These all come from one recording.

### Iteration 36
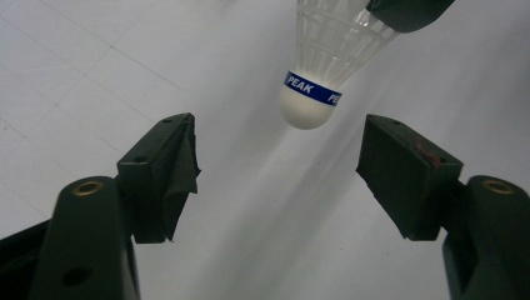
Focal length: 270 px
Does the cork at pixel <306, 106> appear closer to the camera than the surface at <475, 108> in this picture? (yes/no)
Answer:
yes
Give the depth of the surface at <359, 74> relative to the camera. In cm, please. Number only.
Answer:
19.8
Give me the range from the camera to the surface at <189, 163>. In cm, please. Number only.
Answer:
9.7

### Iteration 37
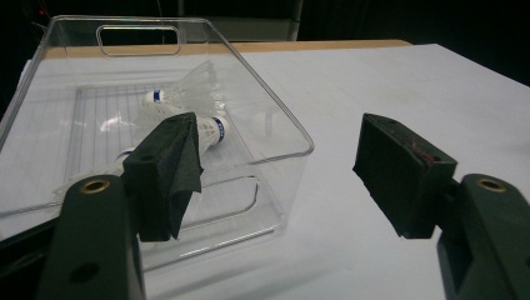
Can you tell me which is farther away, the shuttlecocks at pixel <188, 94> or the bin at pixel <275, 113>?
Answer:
shuttlecocks
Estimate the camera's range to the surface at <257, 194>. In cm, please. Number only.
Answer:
16.2
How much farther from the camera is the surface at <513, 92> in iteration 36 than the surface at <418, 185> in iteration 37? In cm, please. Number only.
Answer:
11.4
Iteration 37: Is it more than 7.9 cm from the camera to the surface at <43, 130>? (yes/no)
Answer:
yes
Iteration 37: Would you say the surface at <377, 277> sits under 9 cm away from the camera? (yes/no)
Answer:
no
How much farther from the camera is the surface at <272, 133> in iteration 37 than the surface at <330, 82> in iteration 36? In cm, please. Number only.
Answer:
10.1
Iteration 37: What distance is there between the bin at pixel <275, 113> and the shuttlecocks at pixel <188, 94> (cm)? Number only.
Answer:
10.4
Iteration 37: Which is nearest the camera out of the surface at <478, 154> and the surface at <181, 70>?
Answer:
surface at <478, 154>
